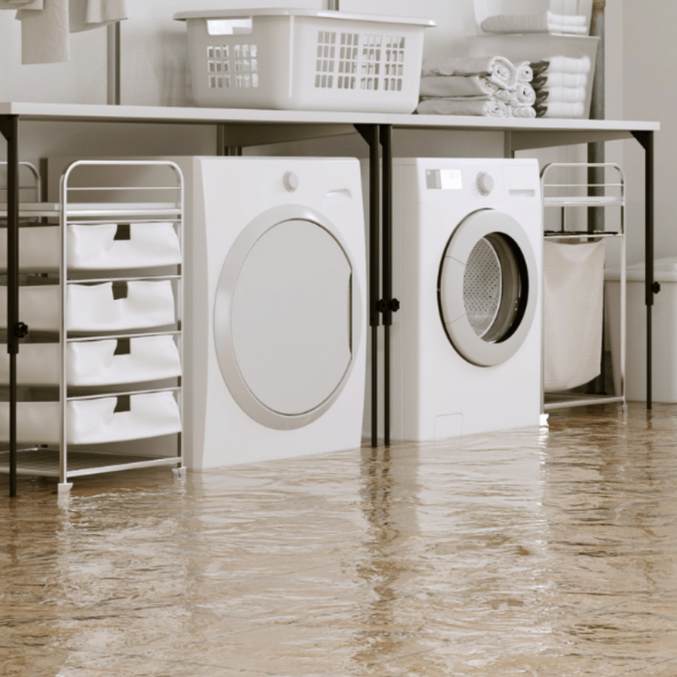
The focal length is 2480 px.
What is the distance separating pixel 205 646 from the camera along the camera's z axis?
3.83 metres

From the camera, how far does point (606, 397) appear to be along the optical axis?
9.19 m

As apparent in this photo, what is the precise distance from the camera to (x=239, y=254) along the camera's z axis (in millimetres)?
6695

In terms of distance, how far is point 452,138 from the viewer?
965cm

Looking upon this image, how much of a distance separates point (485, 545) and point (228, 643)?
1.28 metres

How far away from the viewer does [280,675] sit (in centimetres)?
357

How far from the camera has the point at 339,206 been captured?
23.6 ft

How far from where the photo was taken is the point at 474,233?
7.70m

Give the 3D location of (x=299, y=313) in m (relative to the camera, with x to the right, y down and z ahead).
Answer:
(-0.11, -0.07, 6.99)

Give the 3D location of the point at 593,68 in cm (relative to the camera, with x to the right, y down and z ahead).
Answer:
(91, -96, 886)

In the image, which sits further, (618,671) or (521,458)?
(521,458)

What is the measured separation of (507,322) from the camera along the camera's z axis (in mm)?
8133

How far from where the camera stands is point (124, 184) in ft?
23.6

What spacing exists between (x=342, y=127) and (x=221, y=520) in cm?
220

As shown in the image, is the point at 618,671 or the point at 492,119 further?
the point at 492,119

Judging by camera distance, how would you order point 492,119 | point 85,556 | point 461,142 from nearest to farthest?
point 85,556 → point 492,119 → point 461,142

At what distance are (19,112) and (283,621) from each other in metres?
2.21

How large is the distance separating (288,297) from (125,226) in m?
0.52

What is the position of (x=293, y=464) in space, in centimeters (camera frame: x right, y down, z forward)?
(-13, 35, 688)

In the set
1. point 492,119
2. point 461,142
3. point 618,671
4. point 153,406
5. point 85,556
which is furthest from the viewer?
point 461,142

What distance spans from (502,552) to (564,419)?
3.63 metres

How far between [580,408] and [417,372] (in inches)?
65.3

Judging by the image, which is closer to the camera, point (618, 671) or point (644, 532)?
point (618, 671)
